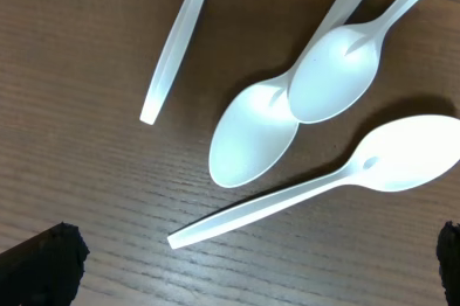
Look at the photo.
The distance from the fingertips to the white spoon @ (411,150) is 13 cm.
